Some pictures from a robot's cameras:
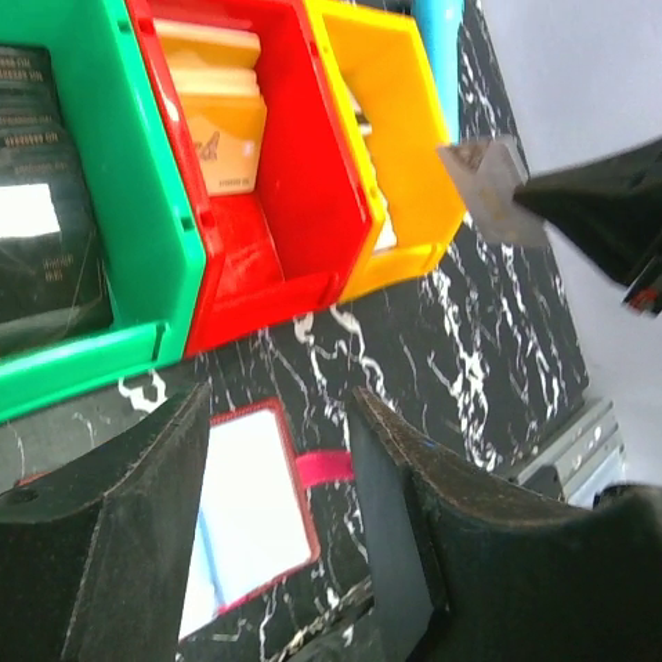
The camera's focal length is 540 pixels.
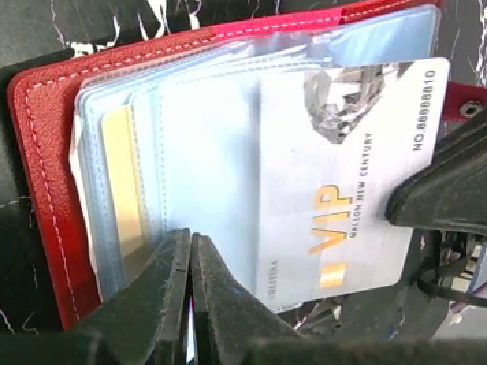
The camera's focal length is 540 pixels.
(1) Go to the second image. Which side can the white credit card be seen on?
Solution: right
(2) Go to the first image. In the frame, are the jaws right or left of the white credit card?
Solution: left
